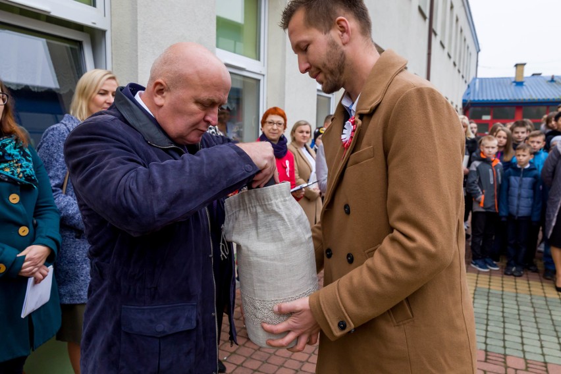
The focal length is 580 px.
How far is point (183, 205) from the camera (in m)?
1.474
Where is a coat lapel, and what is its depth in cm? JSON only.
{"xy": [362, 110], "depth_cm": 170.0}
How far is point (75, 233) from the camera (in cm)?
264.4
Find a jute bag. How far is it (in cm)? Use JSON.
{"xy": [269, 255], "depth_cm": 164.8}
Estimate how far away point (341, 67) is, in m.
1.797
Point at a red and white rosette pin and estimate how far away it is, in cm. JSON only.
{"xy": [348, 133], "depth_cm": 178.4}
